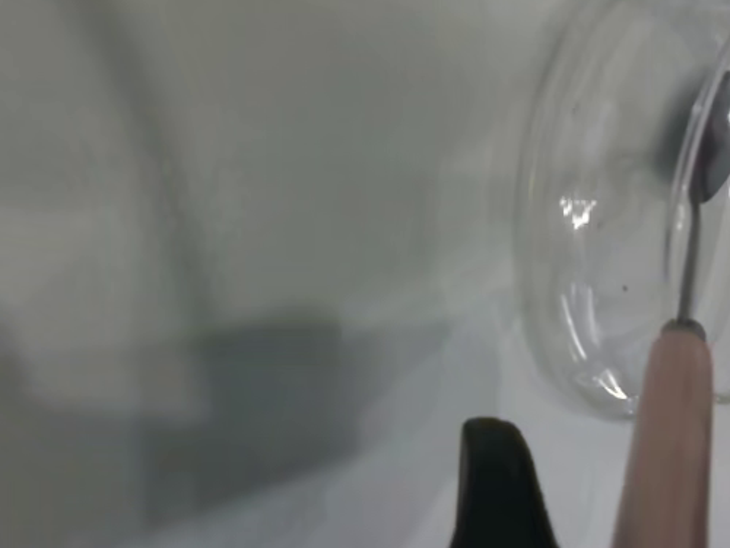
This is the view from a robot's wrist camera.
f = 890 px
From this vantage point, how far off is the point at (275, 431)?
The point at (275, 431) sits about 12.4 centimeters away.
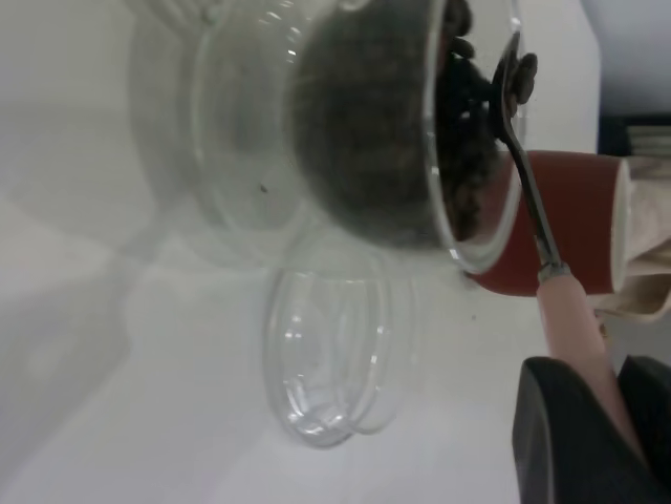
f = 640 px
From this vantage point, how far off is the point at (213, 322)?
The point at (213, 322) sits about 20.4 centimeters away.
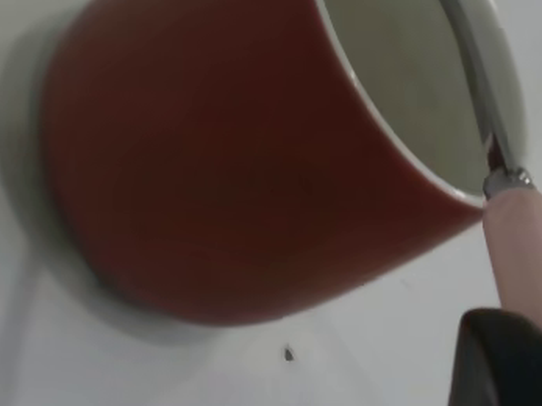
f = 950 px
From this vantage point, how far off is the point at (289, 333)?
The point at (289, 333) sits about 27.9 centimeters away.
